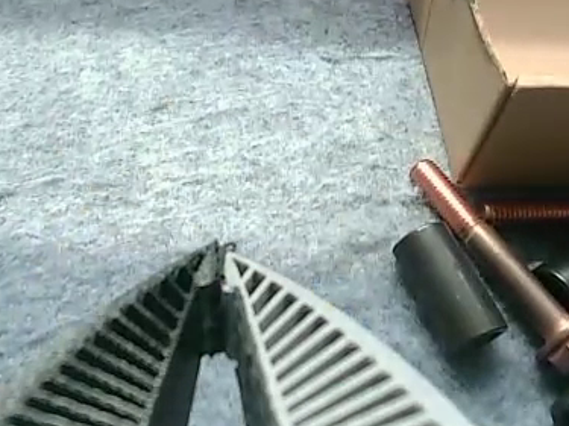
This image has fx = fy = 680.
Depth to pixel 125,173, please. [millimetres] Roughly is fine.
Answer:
That's 218 millimeters.
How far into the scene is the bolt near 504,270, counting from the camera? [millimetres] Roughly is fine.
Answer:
Somewhere near 202 millimeters.
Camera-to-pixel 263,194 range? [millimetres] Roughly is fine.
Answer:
I'd estimate 218 millimeters.
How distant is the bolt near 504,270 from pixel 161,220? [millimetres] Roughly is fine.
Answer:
Around 102 millimeters.
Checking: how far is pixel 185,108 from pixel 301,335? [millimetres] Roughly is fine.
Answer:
About 143 millimeters, straight-line.
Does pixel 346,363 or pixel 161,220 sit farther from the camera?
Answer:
Pixel 161,220 is further.
